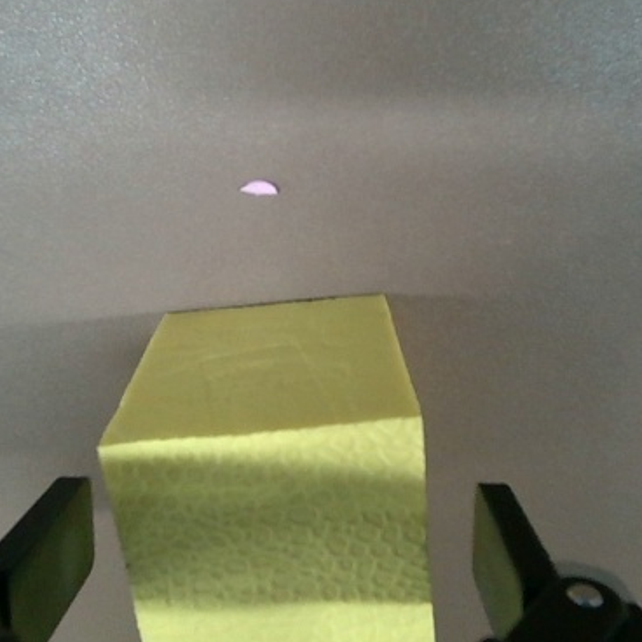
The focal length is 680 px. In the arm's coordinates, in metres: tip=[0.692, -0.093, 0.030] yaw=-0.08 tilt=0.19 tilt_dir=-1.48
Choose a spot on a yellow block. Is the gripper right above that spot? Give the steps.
Yellow block: pixel (273, 524)
Where the gripper would land: (284, 519)
Error right in the image ≈ 0.000 m
Error up in the image ≈ 0.022 m
Image right, in the arm's axes = (cos(yaw), sin(yaw)) = (cos(-0.08), sin(-0.08)) = (0.997, -0.080)
Image up, in the arm's axes = (-sin(yaw), cos(yaw)) = (0.080, 0.997)
Move = error right × image right + error up × image up = 0.000 × (0.997, -0.080) + 0.022 × (0.080, 0.997) = (0.002, 0.022) m
New position = tip + move = (0.692, -0.093) + (0.002, 0.022) = (0.694, -0.071) m
Length of the move = √(0.002² + 0.022²) = 0.022 m
Lined up (within 0.02 m)? 0.022 ≥ 0.02, so no
